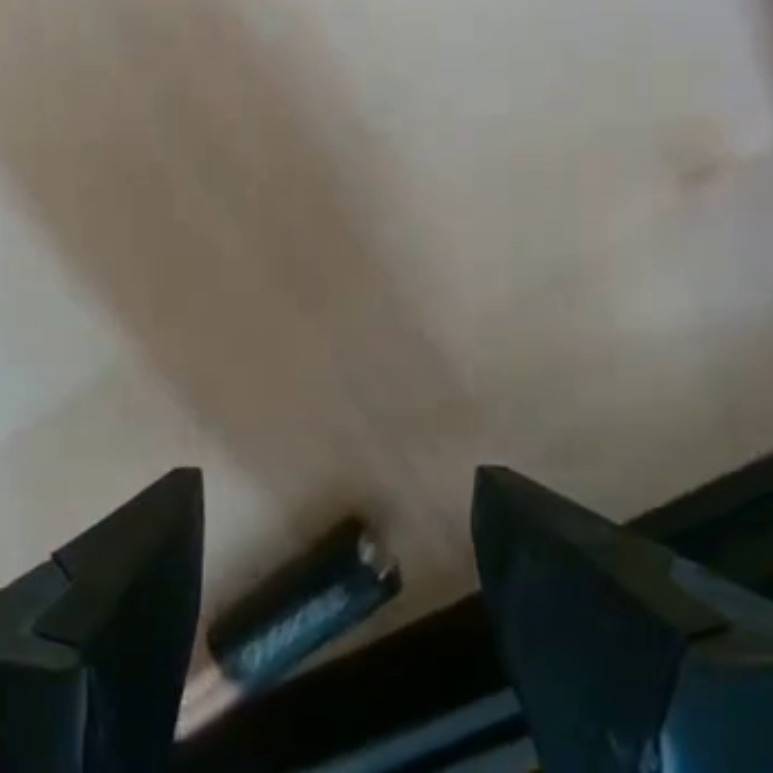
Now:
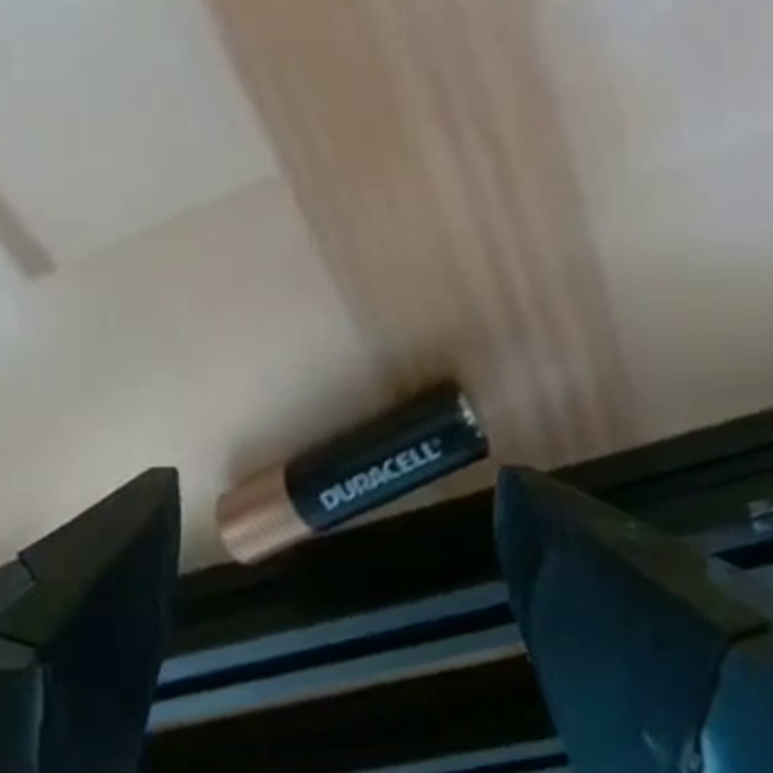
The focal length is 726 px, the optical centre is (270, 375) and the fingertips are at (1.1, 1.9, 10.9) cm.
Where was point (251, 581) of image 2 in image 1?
[193, 757]
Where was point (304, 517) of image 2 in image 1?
[234, 680]
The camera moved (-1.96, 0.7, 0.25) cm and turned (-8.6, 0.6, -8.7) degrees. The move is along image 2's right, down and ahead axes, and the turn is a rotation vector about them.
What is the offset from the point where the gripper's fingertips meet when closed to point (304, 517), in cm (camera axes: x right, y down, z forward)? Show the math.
In image 1: (234, 680)
Lens distortion: small
Without the rotation = (234, 680) rotated by (8.6, -0.6, 8.7) degrees = (193, 550)
Shift in x = 193 - 304 = -111 px
Pixels from centre = 193 - 270 = -77 px
Depth = (focal length × move right - pixels from centre × move ahead) / shift = (726 × (-1.96) - (-77) × 0.25) / (-111) = (-1422.96 - (-19.25)) / (-111) = -1403.71 / (-111) = 12.6 cm
Right of the camera = (x - centre x) × depth / focal length = (304 - 270) × 12.6 / 726 = 0.6 cm
Down from the camera = (y - centre y) × depth / focal length = (517 - 375) × 12.6 / 726 = 2.5 cm
Offset = (right, down, depth) - fingertips = (0.6, 2.5, 12.6) - (1.1, 1.9, 10.9) = (-0.5, 0.6, 1.7) cm
Between the fingers? maybe
